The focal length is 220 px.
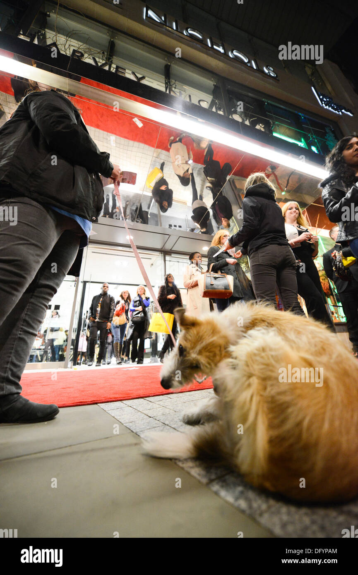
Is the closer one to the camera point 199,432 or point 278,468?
point 278,468

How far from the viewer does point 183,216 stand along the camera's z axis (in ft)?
21.2

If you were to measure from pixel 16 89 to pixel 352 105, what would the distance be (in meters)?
11.1

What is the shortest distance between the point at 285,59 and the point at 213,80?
5121mm

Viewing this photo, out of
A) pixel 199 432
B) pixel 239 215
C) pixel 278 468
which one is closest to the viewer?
pixel 278 468

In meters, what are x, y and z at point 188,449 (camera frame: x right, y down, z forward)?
(0.04, 0.59, 0.80)

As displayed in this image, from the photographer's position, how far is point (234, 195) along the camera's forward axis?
5789 millimetres

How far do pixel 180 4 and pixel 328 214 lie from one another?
10.5 meters

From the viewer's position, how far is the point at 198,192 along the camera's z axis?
5836 millimetres

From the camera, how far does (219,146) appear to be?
14.8 feet

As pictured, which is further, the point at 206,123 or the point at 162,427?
the point at 206,123

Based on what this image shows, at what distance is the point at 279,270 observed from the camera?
204 centimetres

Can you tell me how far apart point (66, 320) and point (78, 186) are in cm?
567

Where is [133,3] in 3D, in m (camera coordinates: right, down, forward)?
(-1.20, -7.50, 5.80)

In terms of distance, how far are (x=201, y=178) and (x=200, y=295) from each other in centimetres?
320

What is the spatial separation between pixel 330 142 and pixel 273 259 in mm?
8295

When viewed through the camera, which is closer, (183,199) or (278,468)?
(278,468)

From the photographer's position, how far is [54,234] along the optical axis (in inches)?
48.9

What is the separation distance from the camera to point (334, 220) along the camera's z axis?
6.72 ft

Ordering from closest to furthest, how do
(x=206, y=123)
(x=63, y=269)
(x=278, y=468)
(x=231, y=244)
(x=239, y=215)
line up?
(x=278, y=468) → (x=63, y=269) → (x=231, y=244) → (x=206, y=123) → (x=239, y=215)

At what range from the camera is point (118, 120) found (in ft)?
13.5

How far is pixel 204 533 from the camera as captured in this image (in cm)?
46

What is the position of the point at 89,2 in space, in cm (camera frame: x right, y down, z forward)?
(-214, -682, 524)
